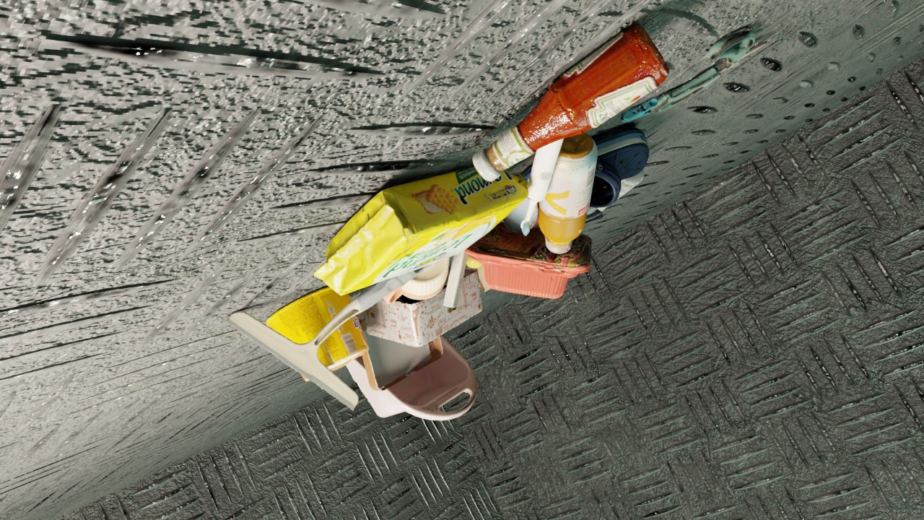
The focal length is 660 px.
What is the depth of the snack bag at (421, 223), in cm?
78.0
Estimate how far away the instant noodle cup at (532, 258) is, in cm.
101.7
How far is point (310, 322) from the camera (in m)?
0.968
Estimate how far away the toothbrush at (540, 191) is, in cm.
80.7
